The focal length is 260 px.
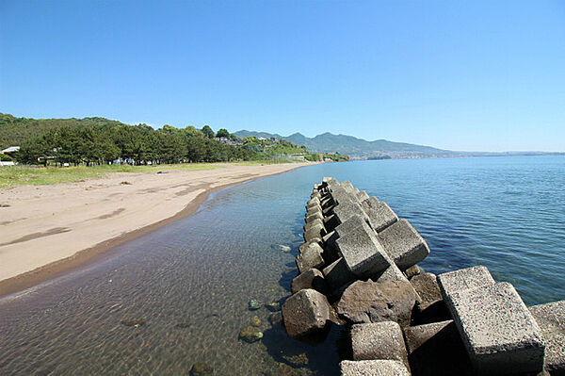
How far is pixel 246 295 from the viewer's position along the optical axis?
7.04m

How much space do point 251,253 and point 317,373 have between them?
5.96m

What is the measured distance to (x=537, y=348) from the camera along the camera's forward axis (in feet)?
9.52

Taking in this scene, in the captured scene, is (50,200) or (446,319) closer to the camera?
(446,319)

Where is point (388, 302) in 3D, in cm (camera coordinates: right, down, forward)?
(194, 210, 485)

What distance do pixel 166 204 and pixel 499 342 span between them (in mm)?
18781

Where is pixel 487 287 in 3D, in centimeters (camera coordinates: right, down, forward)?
(273, 133, 353)

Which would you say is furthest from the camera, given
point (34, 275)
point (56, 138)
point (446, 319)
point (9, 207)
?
point (56, 138)

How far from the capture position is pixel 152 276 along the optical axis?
8.09 meters

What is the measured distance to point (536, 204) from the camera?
19125 millimetres

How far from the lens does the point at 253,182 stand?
40781 millimetres

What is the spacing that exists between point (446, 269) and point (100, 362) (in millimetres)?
9304

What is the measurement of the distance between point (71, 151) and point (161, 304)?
196 ft

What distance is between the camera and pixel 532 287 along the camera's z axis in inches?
284

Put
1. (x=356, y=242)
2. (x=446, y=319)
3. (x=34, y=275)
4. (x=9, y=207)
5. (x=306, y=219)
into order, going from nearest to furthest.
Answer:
(x=446, y=319)
(x=356, y=242)
(x=34, y=275)
(x=306, y=219)
(x=9, y=207)

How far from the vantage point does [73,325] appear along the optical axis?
5750 millimetres

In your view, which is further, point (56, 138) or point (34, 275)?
point (56, 138)

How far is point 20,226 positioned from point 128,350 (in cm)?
1083

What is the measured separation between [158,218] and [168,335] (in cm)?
1081

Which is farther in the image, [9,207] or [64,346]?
[9,207]

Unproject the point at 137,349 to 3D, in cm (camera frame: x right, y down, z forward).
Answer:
(-280, 310, 509)

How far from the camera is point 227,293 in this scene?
7133mm

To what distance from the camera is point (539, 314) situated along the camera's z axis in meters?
3.74
